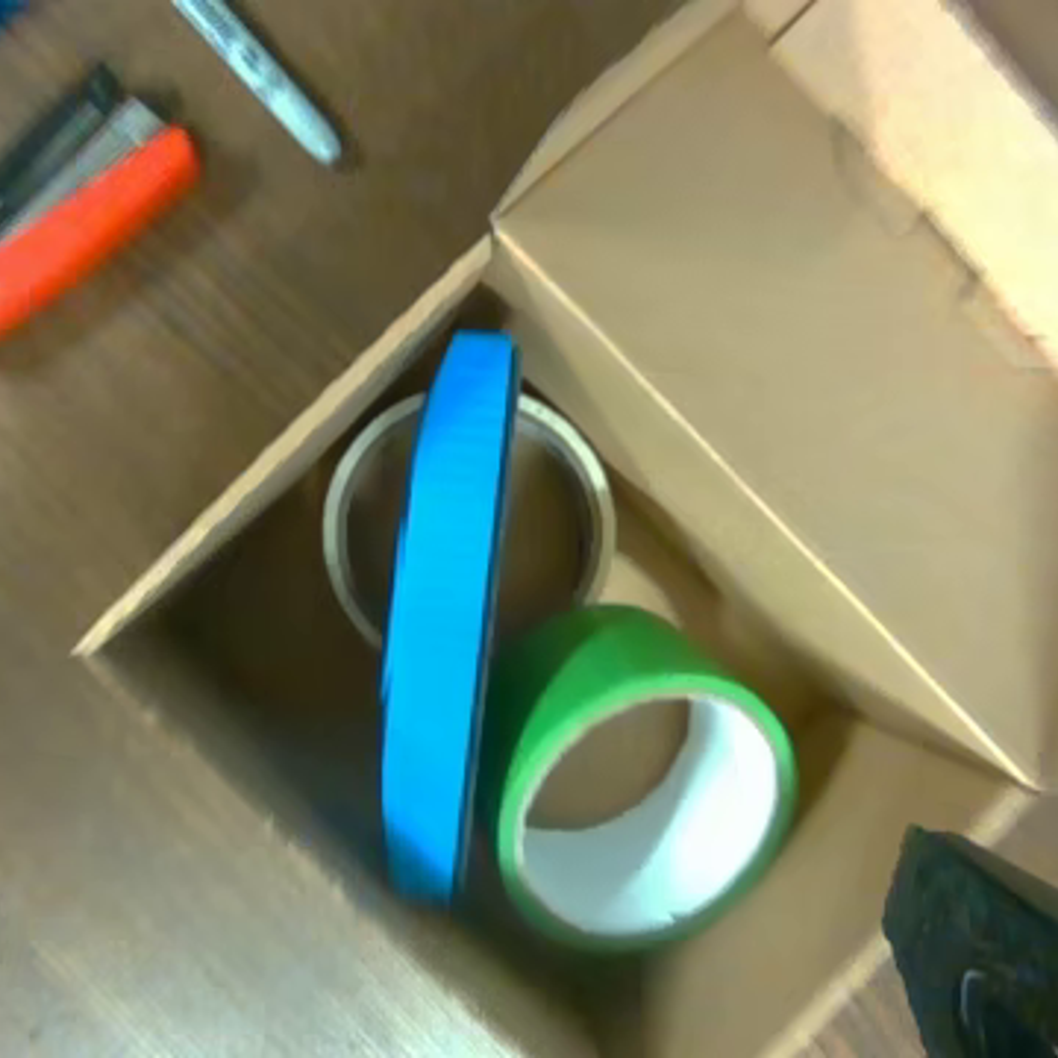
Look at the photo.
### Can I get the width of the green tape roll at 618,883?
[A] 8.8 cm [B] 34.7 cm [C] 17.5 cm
A

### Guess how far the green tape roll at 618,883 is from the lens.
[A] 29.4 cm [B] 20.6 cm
A

